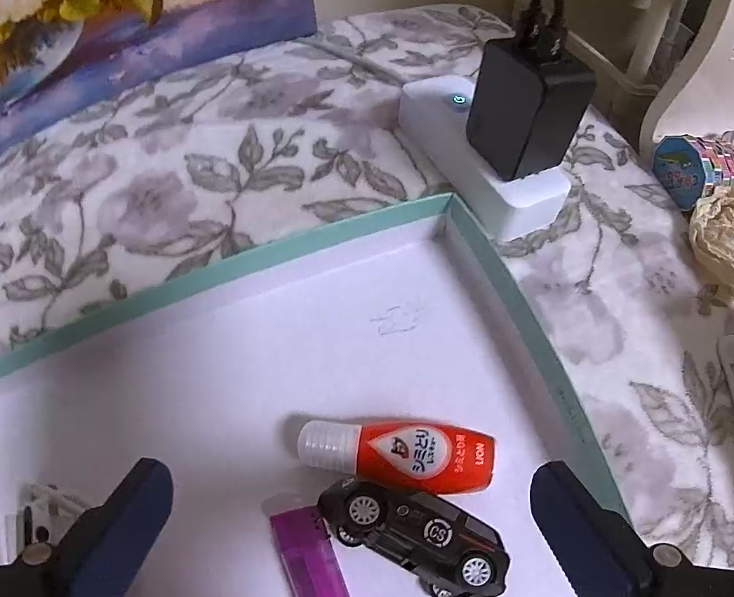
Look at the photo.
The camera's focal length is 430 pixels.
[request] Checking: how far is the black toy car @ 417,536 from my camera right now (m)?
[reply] 0.126 m.
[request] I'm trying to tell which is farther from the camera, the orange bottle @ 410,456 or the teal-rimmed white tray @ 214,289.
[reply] The teal-rimmed white tray.
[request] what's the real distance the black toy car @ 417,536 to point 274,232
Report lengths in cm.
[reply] 16.8 cm.
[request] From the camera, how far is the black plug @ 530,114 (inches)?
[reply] 6.6 in.
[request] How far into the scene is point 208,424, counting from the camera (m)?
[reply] 0.175 m.
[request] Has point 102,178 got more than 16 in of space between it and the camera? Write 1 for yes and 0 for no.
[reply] 0
